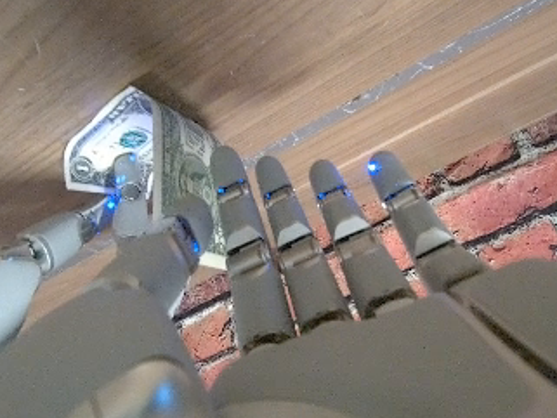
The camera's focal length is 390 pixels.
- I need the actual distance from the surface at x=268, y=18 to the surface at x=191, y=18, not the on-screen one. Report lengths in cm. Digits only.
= 3.5
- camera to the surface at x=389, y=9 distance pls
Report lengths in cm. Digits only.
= 20.0
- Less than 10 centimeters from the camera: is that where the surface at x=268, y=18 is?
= no
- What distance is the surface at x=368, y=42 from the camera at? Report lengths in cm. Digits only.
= 21.6
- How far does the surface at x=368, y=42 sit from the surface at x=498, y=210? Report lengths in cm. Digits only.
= 33.7
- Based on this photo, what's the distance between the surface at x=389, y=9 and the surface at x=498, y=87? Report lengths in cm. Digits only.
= 18.6
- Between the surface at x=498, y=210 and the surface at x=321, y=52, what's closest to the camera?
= surface at x=321, y=52
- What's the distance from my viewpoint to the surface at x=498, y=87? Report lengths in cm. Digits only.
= 33.6
